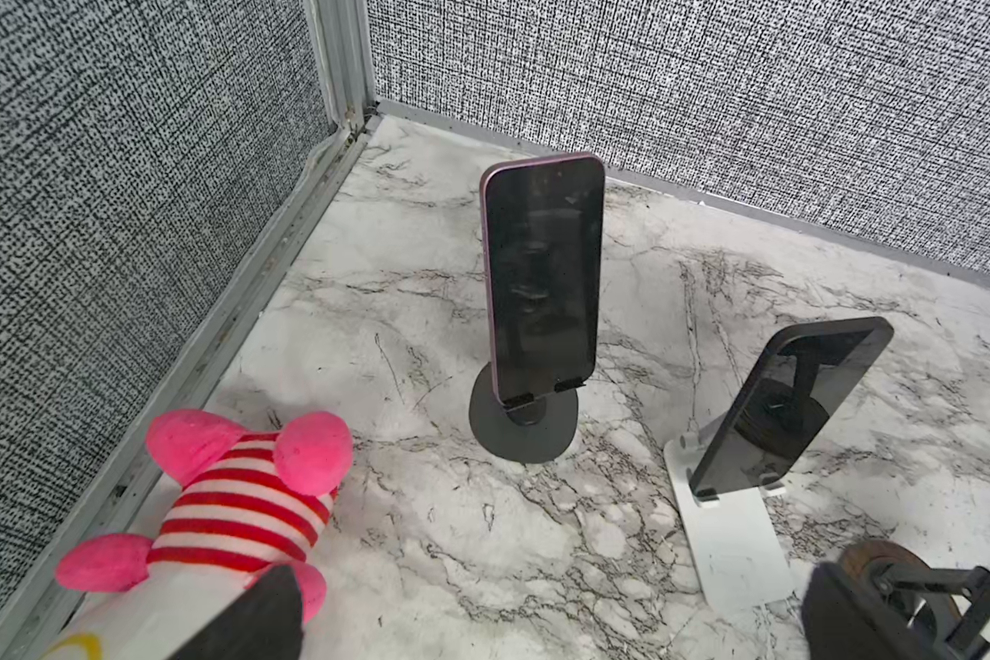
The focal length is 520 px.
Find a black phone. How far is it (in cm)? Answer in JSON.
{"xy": [541, 196], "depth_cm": 27.5}
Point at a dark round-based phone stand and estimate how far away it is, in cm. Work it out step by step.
Location: (531, 433)
Edges: (469, 402), (574, 434)
Apparent size = √((574 − 469)² + (434 − 402)²) = 110 px
Physical size ≈ 8.2 cm
Distance from the camera = focal length × physical size / apparent size = 520 × 8.2 / 110 = 38.8 cm
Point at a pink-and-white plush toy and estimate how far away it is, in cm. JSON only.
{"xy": [259, 481], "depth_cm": 27.4}
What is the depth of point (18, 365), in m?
0.298
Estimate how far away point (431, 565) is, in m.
0.328
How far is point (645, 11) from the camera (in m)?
0.477
